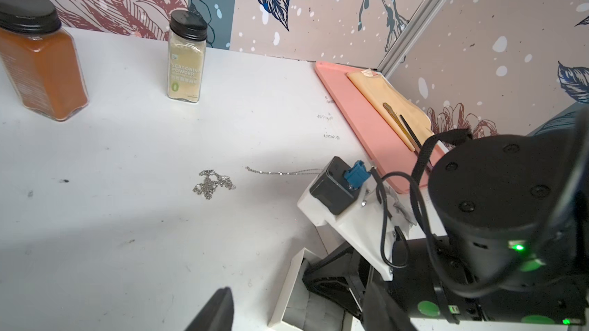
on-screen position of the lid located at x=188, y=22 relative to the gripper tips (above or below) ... Above.
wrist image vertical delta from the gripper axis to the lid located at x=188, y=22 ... Up: 10.6 centimetres.
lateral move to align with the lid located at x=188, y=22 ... Left: 13.4 centimetres.
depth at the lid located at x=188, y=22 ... 28.4 centimetres.
